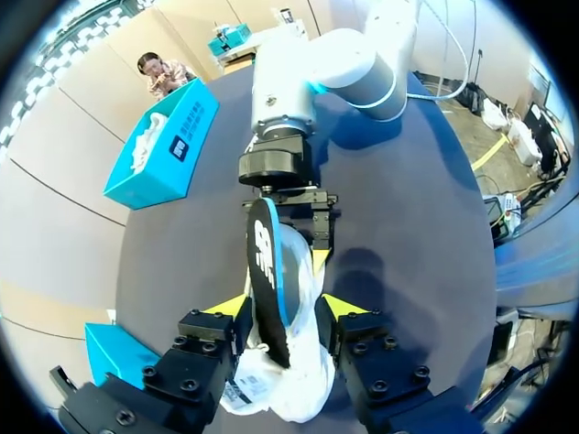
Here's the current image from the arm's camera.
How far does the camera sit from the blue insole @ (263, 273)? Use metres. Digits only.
0.168
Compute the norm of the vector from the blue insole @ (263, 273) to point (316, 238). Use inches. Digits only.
3.6
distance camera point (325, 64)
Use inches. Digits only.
7.3
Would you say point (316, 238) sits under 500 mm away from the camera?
Yes
